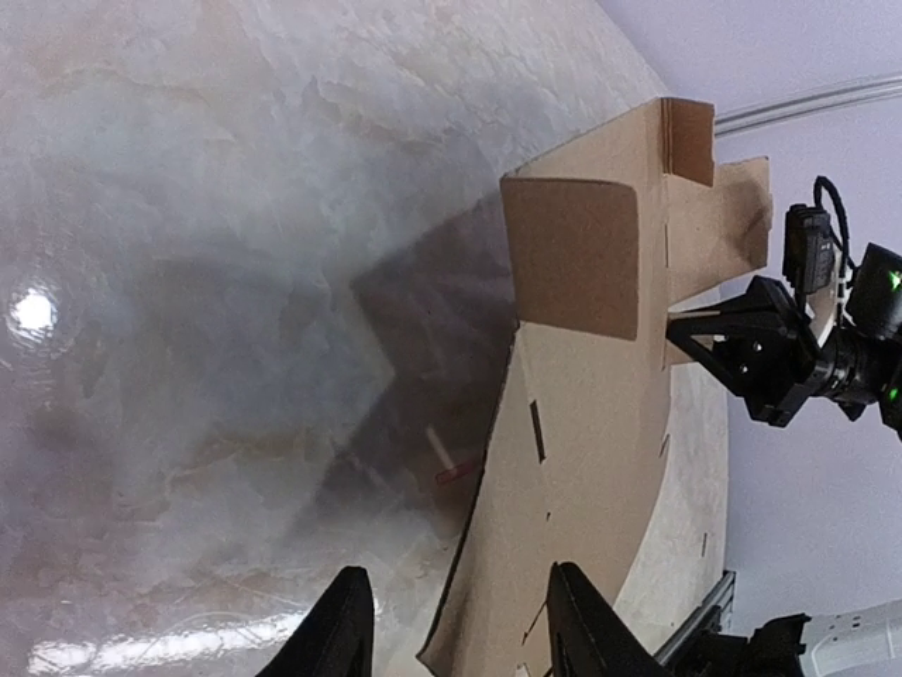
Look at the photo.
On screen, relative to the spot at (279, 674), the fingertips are higher.
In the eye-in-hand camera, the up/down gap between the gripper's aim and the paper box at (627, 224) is 6.1 centimetres up.
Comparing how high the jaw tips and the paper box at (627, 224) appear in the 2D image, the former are lower.
